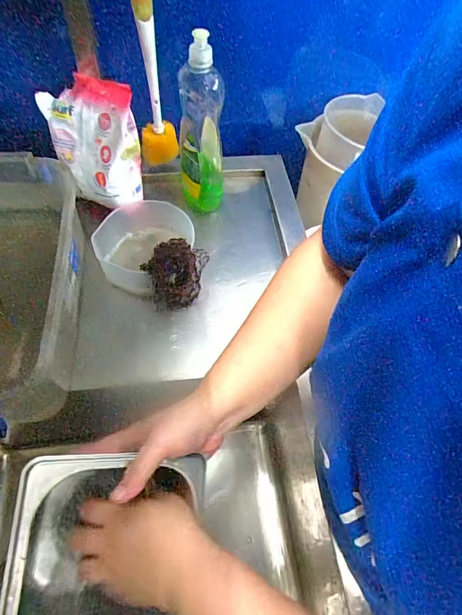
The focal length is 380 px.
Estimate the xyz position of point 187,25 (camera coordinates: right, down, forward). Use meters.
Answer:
(-0.055, -0.358, 0.478)

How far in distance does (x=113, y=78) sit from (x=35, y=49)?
0.363ft

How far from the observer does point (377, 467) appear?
0.263 meters

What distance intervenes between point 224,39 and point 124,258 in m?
0.357

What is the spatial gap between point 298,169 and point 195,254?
39.4cm

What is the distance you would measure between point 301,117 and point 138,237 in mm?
399

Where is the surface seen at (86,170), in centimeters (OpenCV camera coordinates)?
(-23.8, -22.5, 61.9)

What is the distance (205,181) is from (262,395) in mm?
510

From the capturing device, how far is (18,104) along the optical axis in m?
0.560

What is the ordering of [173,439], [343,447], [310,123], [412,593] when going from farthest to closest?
[310,123] > [173,439] > [343,447] > [412,593]

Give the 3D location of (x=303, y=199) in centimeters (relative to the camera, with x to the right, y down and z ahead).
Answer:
(16.8, -25.2, 87.5)

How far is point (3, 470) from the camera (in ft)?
2.207

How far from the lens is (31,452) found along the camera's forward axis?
2.287 feet

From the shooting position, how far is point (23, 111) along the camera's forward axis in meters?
0.568

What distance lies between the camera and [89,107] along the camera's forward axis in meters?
0.566

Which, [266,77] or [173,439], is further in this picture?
[266,77]

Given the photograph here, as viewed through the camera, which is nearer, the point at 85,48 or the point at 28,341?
the point at 85,48

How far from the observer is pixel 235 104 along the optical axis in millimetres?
670

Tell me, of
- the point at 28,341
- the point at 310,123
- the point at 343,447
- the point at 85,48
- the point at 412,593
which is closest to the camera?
the point at 412,593

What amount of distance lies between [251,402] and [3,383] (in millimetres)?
532

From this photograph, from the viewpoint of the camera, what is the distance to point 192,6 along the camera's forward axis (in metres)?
0.431

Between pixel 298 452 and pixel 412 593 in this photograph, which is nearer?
pixel 412 593

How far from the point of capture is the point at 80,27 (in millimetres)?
499
